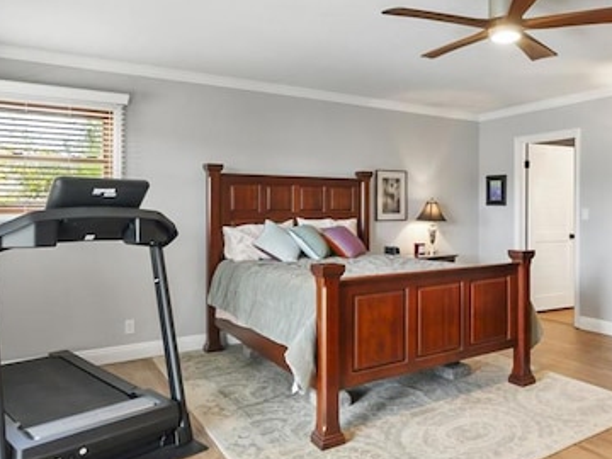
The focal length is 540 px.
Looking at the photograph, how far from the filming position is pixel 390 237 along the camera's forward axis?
597 cm

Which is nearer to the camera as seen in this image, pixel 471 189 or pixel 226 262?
pixel 226 262

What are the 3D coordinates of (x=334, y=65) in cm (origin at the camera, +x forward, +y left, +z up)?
(451, -25, 138)

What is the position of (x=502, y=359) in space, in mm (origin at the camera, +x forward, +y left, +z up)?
(4300, -1648, -1094)

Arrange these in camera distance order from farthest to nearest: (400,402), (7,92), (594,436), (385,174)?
1. (385,174)
2. (7,92)
3. (400,402)
4. (594,436)

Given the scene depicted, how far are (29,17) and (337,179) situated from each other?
9.43 feet

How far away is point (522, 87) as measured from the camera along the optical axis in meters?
4.98

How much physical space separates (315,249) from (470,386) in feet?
5.72

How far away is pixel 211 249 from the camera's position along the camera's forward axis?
16.3 ft

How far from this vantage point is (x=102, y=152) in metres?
4.71

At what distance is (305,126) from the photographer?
17.9 ft

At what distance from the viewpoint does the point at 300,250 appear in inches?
185

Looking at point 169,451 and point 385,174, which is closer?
point 169,451

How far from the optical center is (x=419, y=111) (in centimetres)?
608

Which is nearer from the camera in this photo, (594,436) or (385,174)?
(594,436)

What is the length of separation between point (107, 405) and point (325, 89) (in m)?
3.53

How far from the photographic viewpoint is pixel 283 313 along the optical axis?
3.50 meters

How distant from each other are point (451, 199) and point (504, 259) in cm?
96

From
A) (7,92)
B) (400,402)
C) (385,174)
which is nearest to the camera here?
(400,402)

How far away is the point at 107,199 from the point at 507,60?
3.11m

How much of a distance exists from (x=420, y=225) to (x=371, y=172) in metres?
0.97

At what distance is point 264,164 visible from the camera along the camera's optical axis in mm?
5281

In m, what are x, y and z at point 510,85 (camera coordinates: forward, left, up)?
(4.94, -2.00, 1.40)
